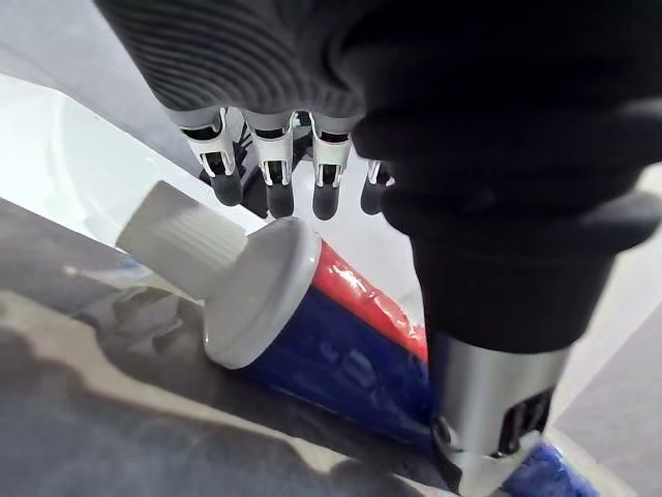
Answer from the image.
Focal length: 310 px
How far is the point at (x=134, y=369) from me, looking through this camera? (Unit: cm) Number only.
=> 8.2
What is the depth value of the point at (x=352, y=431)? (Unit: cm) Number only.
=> 12.0
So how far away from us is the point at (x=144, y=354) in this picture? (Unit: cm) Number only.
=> 8.8
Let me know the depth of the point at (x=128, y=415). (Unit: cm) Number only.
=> 7.1
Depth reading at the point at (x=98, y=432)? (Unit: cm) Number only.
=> 6.4
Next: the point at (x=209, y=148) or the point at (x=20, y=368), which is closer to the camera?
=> point at (x=20, y=368)
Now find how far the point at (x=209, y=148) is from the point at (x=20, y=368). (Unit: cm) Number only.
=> 10.5
